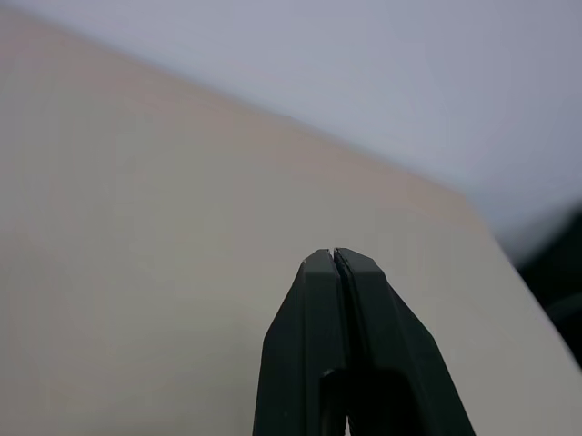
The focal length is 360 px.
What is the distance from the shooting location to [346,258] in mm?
84

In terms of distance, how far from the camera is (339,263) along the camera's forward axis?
0.274ft

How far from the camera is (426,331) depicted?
2.64 inches

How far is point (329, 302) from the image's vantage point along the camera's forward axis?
6.9 centimetres

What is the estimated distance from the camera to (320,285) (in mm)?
73

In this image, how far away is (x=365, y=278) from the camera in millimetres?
75

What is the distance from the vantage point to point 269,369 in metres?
0.061
